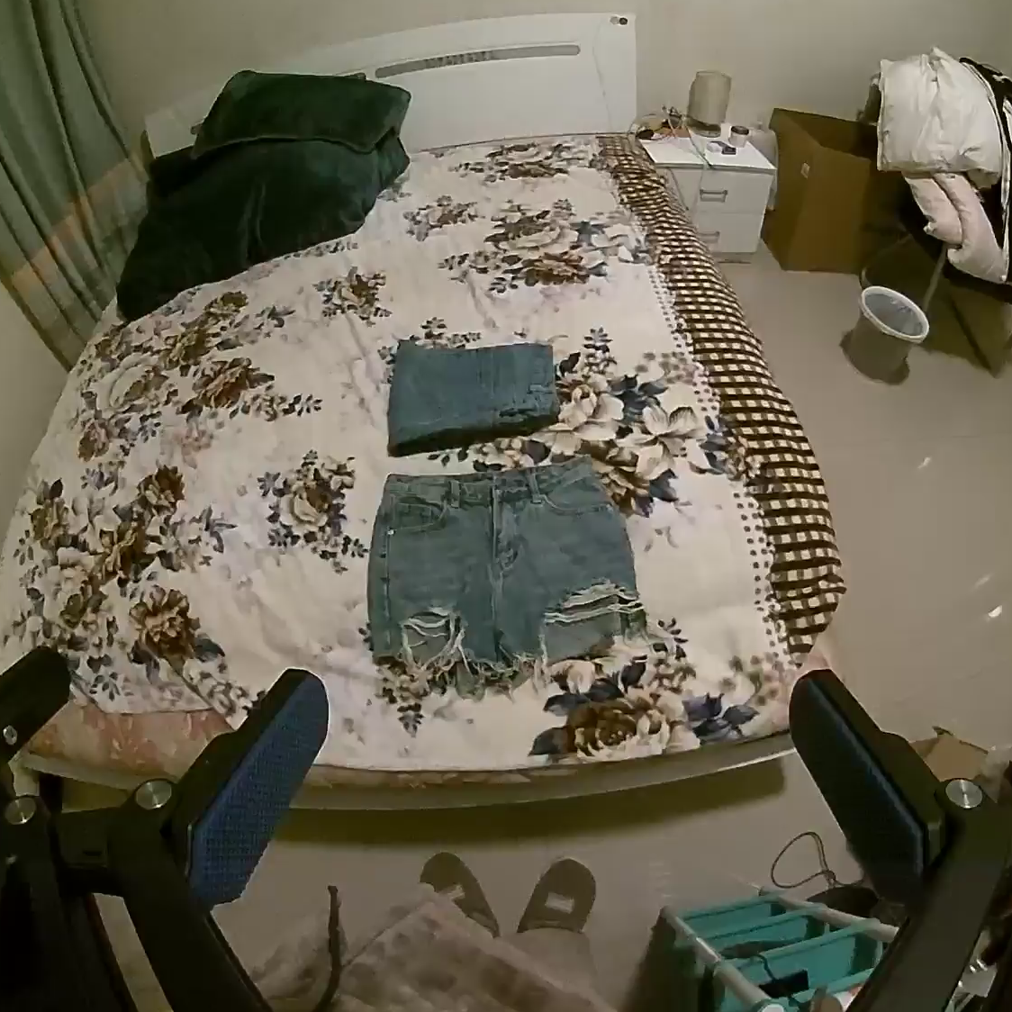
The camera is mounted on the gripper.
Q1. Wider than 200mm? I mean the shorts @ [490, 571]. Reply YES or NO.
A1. YES

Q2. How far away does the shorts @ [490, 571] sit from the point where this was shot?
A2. The depth is 83.5cm.

